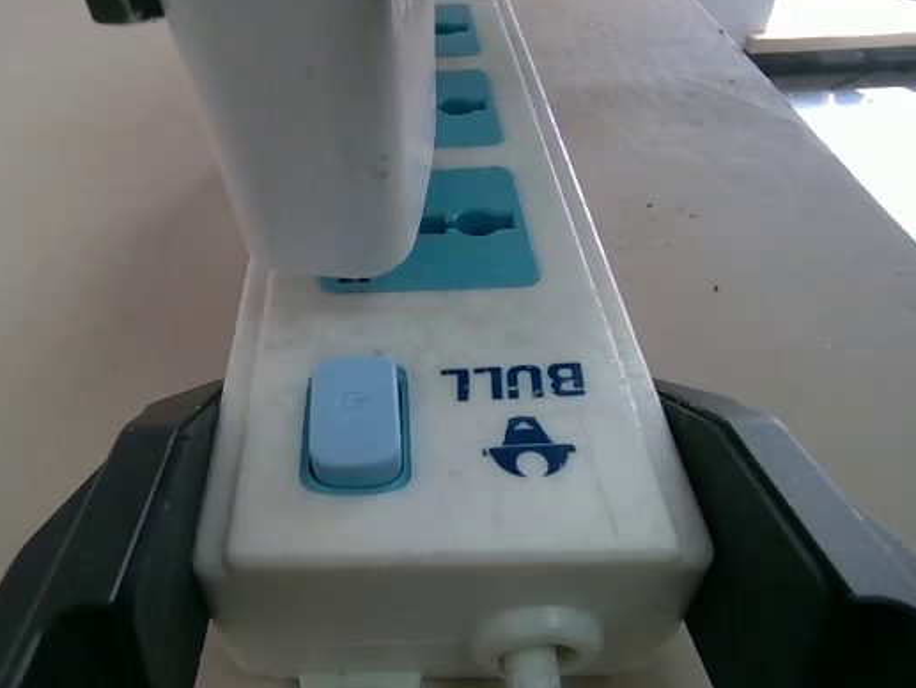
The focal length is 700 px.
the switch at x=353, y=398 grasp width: 0.011 meters
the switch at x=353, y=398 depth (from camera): 0.087 meters
